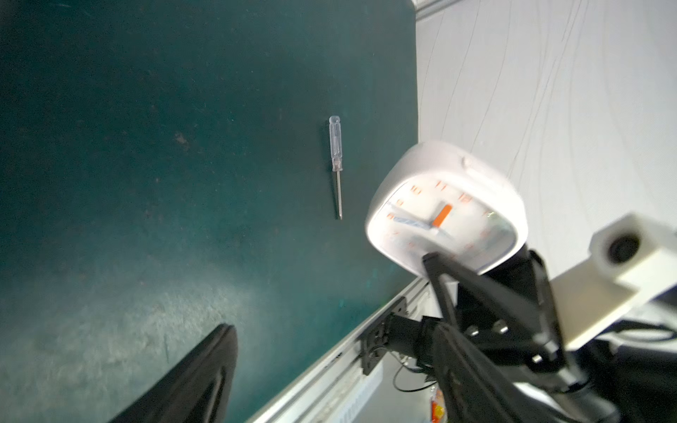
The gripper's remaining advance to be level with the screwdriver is 289 millimeters.
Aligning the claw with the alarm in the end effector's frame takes 68 millimeters to the right and 21 millimeters up.
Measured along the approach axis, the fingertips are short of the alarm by 65 millimeters.
